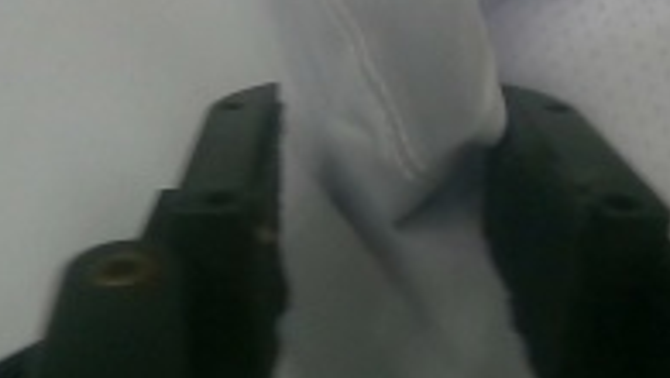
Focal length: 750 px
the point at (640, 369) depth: 7.7 cm
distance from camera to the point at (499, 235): 9.1 cm
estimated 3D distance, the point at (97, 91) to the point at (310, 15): 3.7 cm
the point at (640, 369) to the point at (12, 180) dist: 8.9 cm
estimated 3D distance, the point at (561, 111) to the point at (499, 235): 1.7 cm
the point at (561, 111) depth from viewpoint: 9.3 cm
